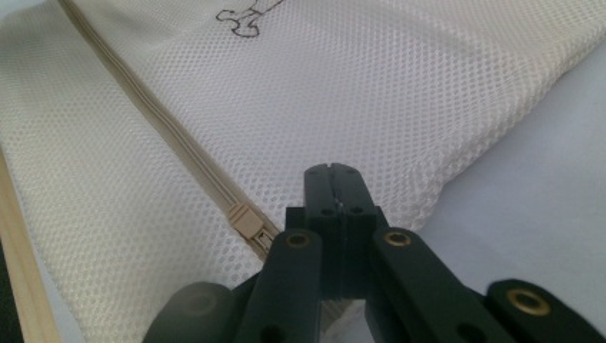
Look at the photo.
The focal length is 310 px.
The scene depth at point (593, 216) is thirteen centimetres.
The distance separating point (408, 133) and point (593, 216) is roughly nine centimetres.
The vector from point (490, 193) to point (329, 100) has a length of ten centimetres.
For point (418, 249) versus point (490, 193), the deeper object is point (490, 193).
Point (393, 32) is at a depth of twenty centimetres.
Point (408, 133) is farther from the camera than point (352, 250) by eight centimetres.
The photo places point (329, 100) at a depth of eighteen centimetres.
